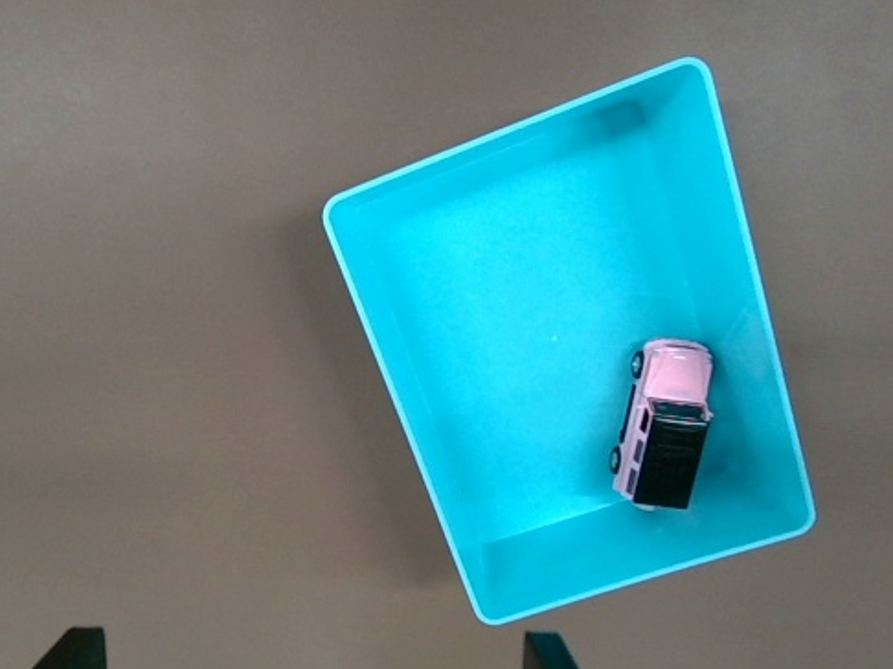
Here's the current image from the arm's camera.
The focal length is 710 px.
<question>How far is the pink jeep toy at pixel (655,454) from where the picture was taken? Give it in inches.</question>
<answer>20.4 inches.</answer>
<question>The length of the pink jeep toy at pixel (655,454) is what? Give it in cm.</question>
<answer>12.7 centimeters.</answer>
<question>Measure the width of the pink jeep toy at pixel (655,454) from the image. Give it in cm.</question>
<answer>5.8 centimeters.</answer>
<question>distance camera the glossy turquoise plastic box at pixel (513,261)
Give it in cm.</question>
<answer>54.0 centimeters.</answer>
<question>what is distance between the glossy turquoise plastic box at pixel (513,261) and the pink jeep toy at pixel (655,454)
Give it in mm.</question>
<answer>177 millimeters.</answer>
